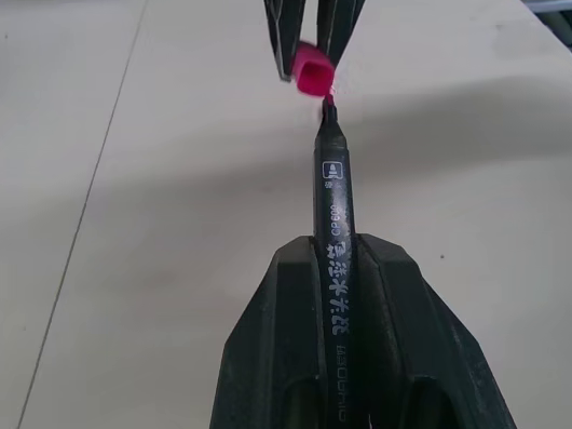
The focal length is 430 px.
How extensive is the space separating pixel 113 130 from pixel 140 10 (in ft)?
0.752

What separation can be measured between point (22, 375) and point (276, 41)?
212 millimetres

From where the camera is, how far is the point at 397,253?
3.13 inches

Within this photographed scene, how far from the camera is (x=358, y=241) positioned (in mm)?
90

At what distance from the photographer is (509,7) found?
41.3 cm

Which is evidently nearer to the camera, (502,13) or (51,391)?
(51,391)

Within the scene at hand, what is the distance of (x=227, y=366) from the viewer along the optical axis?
63 millimetres

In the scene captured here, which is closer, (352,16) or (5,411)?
(352,16)

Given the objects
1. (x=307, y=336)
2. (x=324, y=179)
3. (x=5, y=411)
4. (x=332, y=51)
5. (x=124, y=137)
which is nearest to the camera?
(x=307, y=336)

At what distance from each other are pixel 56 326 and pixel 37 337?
0.011 meters

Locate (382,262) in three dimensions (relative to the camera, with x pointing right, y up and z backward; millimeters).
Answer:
(17, -8, -75)

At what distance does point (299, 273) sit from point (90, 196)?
0.269 m

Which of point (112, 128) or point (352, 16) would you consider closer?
point (352, 16)

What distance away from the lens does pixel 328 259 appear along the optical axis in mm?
86

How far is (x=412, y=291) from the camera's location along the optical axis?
0.069 metres

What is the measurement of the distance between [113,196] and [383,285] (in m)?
0.267

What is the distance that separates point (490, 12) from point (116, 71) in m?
0.368

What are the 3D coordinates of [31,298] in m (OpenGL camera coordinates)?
(-0.150, -0.050, -0.252)

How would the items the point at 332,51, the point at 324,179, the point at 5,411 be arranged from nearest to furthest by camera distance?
the point at 324,179 → the point at 332,51 → the point at 5,411

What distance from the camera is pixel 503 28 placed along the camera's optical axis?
387mm

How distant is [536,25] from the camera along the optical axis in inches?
15.17

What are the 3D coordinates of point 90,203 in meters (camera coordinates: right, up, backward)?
(-0.136, 0.007, -0.297)

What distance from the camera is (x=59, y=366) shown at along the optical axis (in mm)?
222
